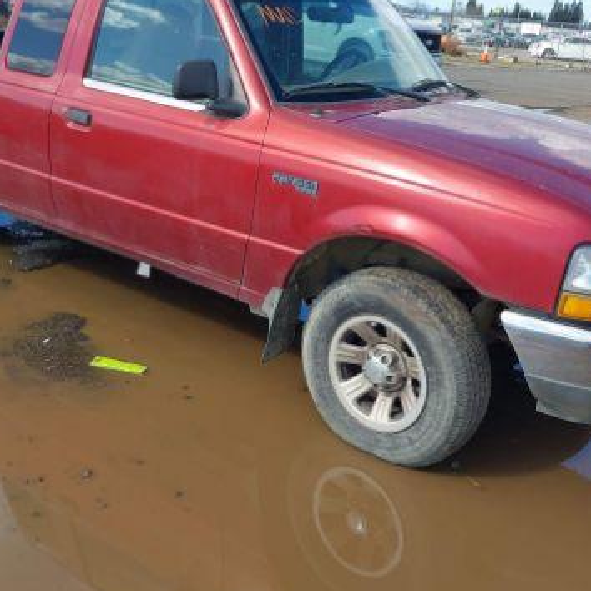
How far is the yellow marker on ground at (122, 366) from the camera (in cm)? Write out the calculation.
Opposite edges: (90, 360), (147, 371)
Real size ≈ 29.6 cm
Apparent size = sqrt((147 - 90)^2 + (371 - 360)^2) = 58 px
Focal length ≈ 850 px
Depth = focal length * real size / apparent size = 850 * 29.6 / 58 = 433.8 cm
